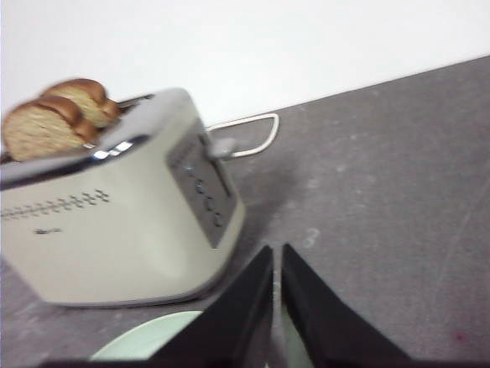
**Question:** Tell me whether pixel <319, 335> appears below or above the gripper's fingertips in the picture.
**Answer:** Below.

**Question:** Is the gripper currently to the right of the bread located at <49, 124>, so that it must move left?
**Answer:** Yes.

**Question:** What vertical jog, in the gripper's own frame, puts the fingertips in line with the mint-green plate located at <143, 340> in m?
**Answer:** down: 0.195

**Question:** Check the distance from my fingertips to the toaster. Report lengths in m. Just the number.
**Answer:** 0.238

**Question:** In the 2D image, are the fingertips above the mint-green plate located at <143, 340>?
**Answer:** Yes.

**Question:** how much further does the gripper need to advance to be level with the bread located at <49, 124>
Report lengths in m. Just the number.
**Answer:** 0.222

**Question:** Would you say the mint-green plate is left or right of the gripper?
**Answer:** left

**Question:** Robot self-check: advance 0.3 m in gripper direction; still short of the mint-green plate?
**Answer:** No.

